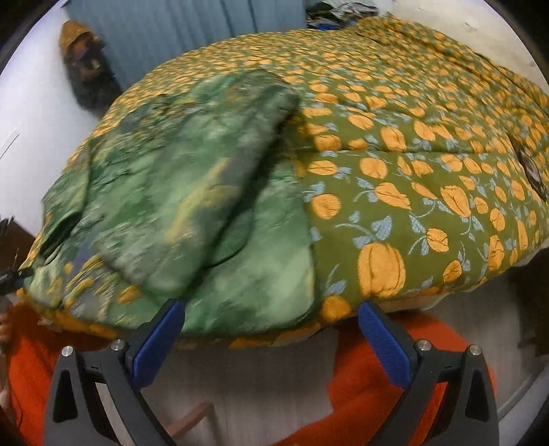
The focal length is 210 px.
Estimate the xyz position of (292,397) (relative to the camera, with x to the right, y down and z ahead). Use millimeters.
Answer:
(67, 469, 489)

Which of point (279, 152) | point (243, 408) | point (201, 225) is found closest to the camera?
point (201, 225)

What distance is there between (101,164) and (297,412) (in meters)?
0.838

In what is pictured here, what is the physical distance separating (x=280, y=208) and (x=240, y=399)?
62.2 cm

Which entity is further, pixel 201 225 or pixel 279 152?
pixel 279 152

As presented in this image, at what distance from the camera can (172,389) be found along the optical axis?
21.01 inches

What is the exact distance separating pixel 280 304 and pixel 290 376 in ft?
1.758

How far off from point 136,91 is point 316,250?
1198 mm

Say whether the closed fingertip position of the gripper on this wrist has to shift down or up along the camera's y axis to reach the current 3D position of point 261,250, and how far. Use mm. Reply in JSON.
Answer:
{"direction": "up", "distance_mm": 27}

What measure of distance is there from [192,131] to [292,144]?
0.426 feet

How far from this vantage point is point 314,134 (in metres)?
0.259

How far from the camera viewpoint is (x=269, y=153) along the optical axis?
20.1 centimetres

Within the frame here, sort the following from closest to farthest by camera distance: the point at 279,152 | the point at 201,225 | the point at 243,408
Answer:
the point at 201,225 < the point at 279,152 < the point at 243,408

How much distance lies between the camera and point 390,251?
0.537 feet

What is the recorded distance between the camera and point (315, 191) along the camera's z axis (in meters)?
0.203

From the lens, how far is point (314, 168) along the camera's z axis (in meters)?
0.223

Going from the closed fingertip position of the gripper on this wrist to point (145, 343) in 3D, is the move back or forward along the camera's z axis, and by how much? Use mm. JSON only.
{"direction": "back", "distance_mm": 59}

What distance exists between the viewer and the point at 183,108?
36.3 cm

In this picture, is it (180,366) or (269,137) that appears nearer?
(269,137)

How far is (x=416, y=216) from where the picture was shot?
0.571 ft

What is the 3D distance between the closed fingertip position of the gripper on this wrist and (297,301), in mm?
19

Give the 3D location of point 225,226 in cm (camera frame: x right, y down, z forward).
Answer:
(-3.6, -0.9, 17.1)

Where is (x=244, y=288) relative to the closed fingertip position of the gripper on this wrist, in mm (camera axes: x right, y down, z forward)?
(-18, -2, 14)

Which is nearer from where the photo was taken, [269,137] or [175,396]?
[269,137]

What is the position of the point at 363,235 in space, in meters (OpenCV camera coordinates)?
(0.081, -0.002, 0.172)

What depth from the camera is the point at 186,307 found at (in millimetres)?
144

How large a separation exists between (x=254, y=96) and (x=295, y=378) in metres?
0.660
